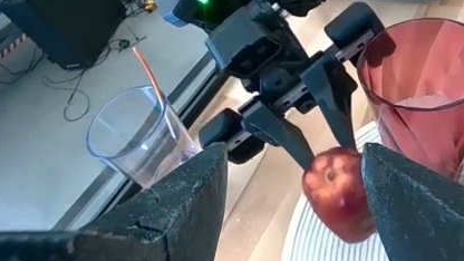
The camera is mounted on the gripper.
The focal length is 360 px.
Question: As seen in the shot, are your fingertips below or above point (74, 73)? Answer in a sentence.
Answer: The fingertips appear below point (74, 73) in the shot.

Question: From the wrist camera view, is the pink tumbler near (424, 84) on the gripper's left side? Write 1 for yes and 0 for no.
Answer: 0

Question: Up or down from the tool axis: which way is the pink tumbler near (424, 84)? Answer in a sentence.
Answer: For pointing at the pink tumbler near (424, 84), the required vertical shift in the gripper's frame is down.

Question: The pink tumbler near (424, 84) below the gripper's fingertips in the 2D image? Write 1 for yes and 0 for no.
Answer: 0.

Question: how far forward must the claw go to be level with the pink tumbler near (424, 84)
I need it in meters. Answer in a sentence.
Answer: The pink tumbler near (424, 84) lies ahead of the gripper tips, along the gripper axis, by 0.198 m.

